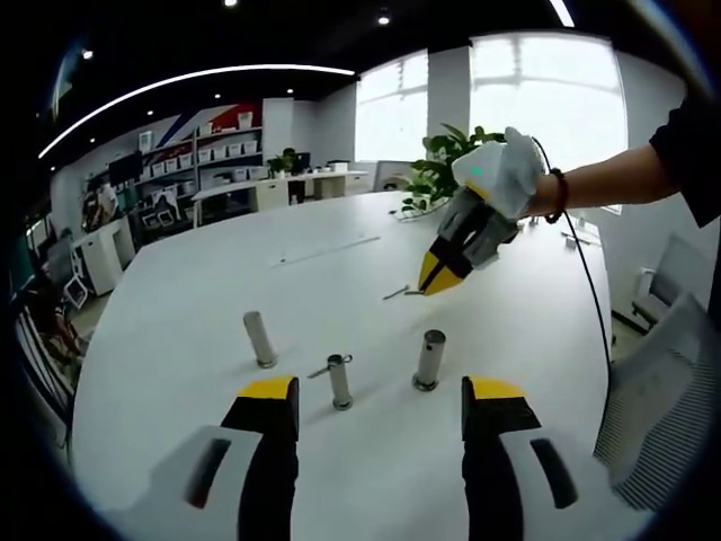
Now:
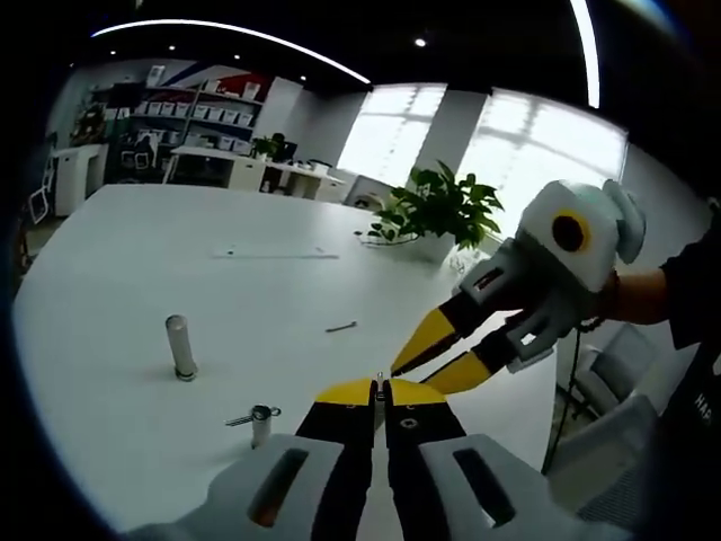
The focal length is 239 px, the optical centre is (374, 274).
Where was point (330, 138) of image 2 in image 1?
[338, 136]
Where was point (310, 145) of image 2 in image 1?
[322, 149]
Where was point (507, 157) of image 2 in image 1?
[510, 99]
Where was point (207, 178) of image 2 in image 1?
[235, 211]
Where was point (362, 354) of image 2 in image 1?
[419, 310]
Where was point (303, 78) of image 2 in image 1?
[290, 91]
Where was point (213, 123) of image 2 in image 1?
[221, 161]
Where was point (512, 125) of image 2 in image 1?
[503, 68]
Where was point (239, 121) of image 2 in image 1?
[245, 150]
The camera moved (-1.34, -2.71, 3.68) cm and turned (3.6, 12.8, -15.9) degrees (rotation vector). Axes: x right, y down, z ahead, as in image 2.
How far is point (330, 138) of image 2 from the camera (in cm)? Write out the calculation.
In image 1: (338, 136)
Lens distortion: too large to triangulate
Estimated depth ~ 442.0 cm
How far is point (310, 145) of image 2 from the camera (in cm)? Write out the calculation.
In image 1: (322, 149)
Lens distortion: too large to triangulate
Estimated depth ~ 490.7 cm
